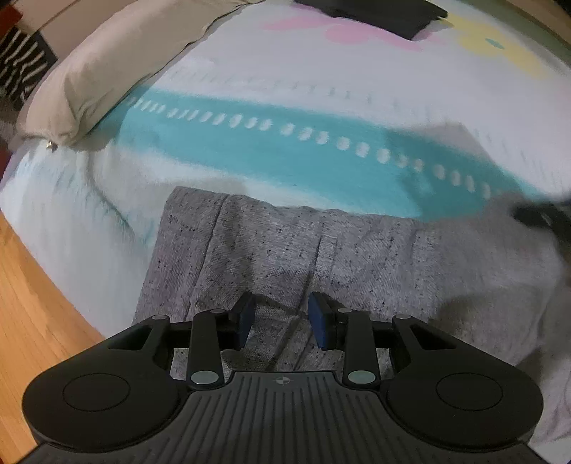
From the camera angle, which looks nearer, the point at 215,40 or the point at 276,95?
the point at 276,95

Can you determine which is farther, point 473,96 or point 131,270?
point 473,96

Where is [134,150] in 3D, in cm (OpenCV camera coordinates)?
(-19.3, -11.5, 28.3)

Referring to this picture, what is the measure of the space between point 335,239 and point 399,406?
12.4 centimetres

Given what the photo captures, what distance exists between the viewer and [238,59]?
33.1cm

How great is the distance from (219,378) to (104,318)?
231mm

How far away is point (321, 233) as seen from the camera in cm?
16.9

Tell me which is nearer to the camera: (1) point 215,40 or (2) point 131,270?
(2) point 131,270

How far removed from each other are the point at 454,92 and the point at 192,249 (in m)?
0.394

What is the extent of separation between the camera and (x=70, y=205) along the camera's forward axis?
10.51 inches

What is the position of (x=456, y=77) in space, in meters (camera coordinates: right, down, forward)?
(0.269, -0.260, 0.297)

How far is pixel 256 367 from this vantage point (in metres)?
0.149

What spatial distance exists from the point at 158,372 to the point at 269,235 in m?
0.121

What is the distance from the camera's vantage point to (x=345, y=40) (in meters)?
0.335

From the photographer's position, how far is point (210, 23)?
1.246 ft

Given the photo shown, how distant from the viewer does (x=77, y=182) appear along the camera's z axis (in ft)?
0.909

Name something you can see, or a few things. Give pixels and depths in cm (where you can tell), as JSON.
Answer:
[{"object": "white bedspread", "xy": [293, 72], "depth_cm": 30.8}, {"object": "beige pillow", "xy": [118, 64], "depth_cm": 28.1}, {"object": "black-and-white striped cloth", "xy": [24, 67]}, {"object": "turquoise band", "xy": [285, 156]}]

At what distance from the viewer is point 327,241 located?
167 mm
